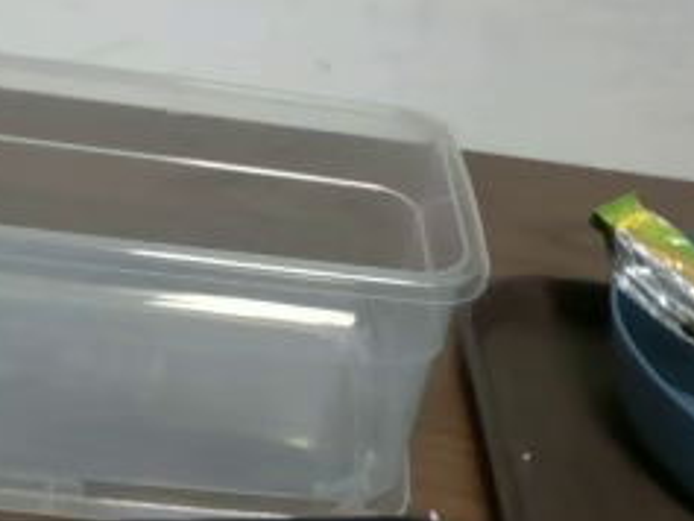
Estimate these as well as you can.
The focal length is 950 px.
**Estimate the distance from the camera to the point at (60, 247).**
About 10.2 in

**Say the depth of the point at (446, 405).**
About 15.3 in

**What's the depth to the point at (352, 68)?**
About 22.8 in

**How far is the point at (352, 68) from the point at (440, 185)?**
About 10.3 in

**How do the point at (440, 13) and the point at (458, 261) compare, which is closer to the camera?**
The point at (458, 261)

